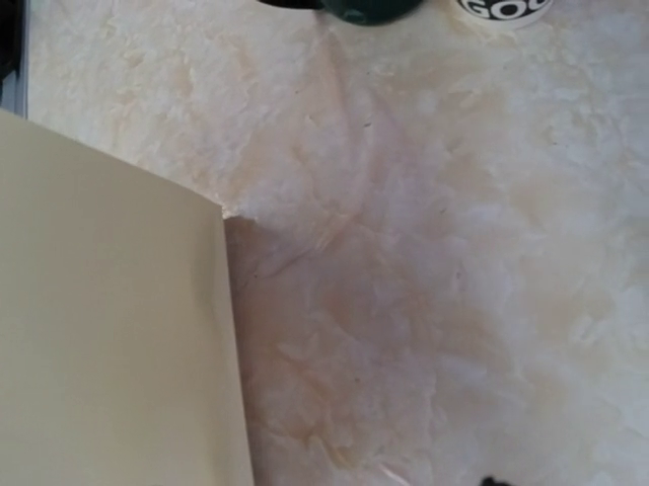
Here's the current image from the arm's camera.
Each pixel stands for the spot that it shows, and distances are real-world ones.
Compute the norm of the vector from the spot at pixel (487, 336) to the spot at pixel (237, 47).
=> 0.269 m
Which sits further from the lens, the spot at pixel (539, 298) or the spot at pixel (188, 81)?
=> the spot at pixel (188, 81)
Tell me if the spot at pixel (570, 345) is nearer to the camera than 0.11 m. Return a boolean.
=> false
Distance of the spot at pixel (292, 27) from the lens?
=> 0.353 m
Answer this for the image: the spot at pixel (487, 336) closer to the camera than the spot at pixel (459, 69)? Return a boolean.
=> true
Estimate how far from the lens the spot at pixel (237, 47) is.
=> 0.369 m
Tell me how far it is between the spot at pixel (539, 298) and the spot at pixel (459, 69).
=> 0.142 m
